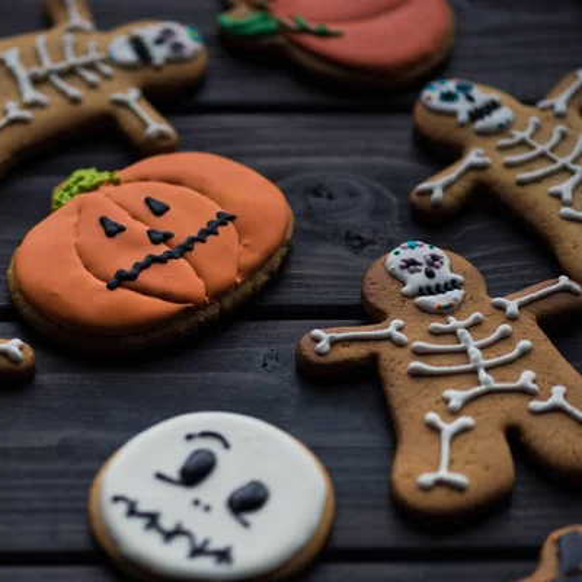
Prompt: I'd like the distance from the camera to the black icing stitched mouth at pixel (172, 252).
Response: Looks like 0.476 m.

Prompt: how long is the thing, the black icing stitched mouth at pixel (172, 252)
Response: Approximately 0.040 m.

